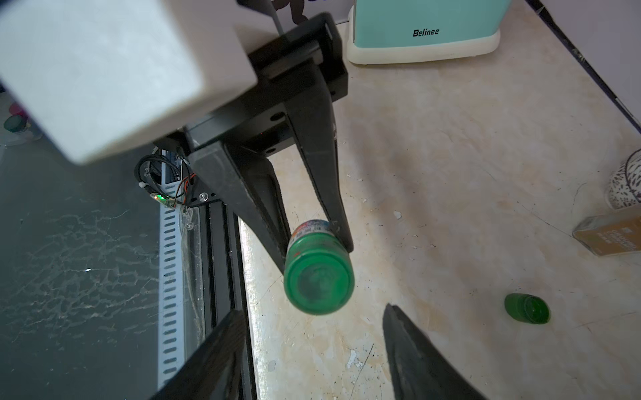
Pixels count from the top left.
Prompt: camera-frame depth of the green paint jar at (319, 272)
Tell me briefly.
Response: 10.2 cm from the camera.

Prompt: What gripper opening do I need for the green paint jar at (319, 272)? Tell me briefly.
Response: About 3.0 cm.

